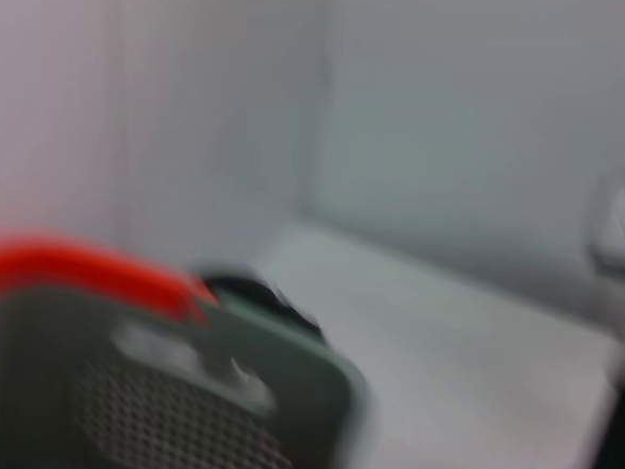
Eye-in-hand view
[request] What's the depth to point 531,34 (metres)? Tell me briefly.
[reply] Measured from the camera, point 531,34 is 0.742 m away.
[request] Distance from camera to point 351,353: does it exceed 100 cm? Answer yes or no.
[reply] no
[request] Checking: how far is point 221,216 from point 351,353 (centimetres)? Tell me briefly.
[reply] Point 221,216 and point 351,353 are 19.8 cm apart.
